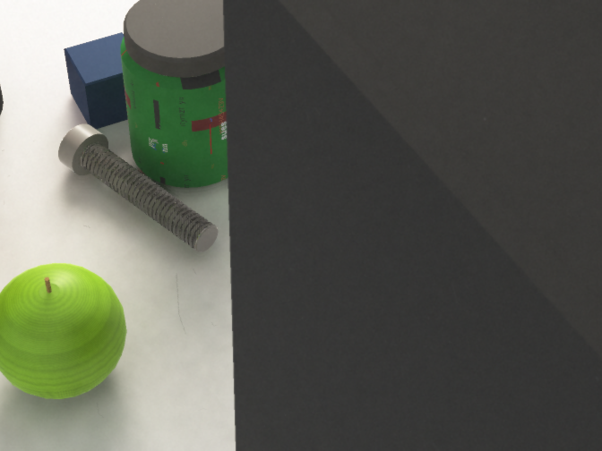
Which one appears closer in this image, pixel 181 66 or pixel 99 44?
pixel 181 66

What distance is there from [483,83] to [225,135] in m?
0.448

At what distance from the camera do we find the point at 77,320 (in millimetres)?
622

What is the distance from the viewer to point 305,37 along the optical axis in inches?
12.70

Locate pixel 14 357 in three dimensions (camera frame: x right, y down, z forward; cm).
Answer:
(-15.0, 6.9, 62.2)

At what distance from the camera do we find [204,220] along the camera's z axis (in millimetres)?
728

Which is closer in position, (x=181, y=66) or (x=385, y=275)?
(x=385, y=275)

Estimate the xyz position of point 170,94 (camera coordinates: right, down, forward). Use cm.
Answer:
(-7.8, -7.8, 70.9)

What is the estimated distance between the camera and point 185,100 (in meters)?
0.712

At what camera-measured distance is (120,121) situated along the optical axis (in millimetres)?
815

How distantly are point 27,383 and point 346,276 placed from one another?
0.321 metres

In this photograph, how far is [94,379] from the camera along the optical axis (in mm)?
638

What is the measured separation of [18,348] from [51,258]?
0.401 ft

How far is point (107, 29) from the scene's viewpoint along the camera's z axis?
88.3 cm

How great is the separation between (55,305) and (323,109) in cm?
33.2

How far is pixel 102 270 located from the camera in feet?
2.388
